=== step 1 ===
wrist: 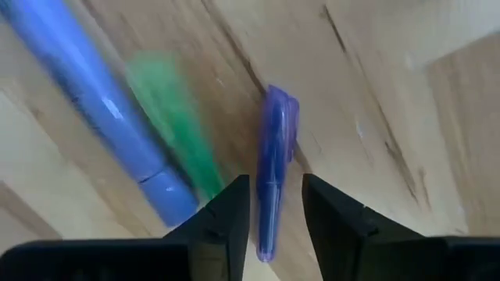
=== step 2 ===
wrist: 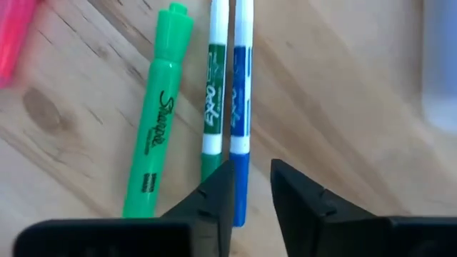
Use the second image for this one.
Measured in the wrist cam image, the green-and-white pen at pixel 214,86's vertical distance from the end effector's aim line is 3.3cm up.
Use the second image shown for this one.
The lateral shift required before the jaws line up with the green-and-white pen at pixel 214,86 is 2.1cm left.
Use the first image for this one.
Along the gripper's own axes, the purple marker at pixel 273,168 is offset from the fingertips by 0.3cm left, 0.9cm up and 0.3cm back.
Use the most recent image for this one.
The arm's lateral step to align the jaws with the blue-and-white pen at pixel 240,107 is 0.6cm left.
